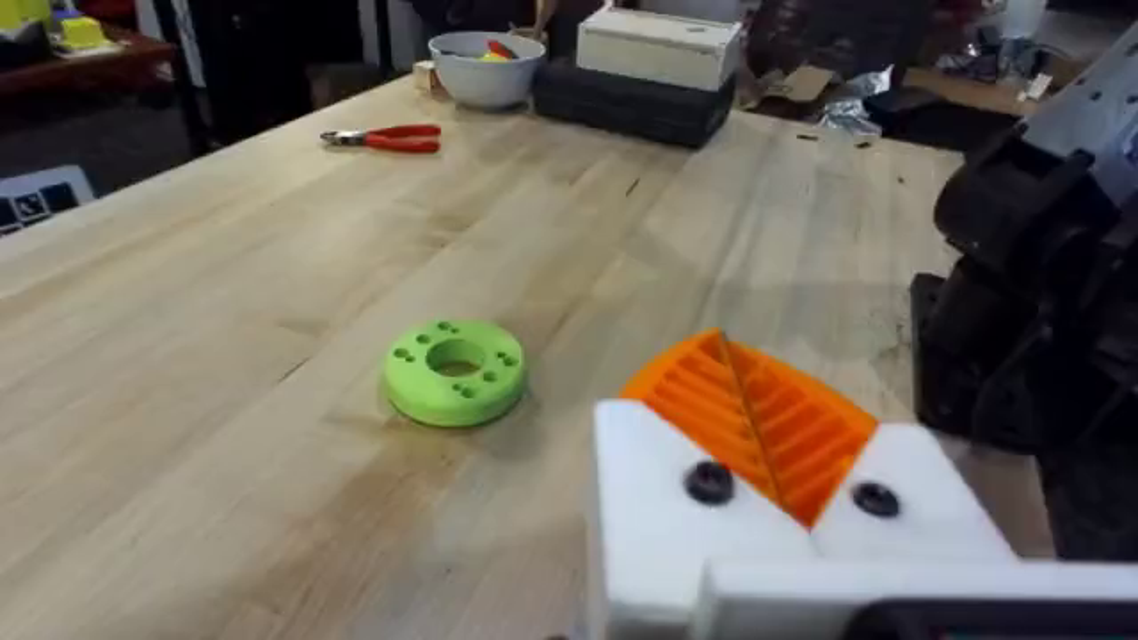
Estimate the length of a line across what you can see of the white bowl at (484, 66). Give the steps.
True size ≈ 12.6 cm
Edges: (435, 67), (534, 72)
Apparent size = √((534 − 435)² + (72 − 67)²) = 99 px
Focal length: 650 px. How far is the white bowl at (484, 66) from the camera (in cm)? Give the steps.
Depth = focal length × true size ÷ apparent size = 650 × 12.6 ÷ 99 = 82.7 cm
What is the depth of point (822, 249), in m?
0.607
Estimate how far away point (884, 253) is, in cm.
60.9
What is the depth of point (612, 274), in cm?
54.5
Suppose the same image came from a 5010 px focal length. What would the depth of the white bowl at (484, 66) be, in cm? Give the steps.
Depth = focal length × true size ÷ apparent size = 5010 × 12.6 ÷ 99 = 637.6 cm
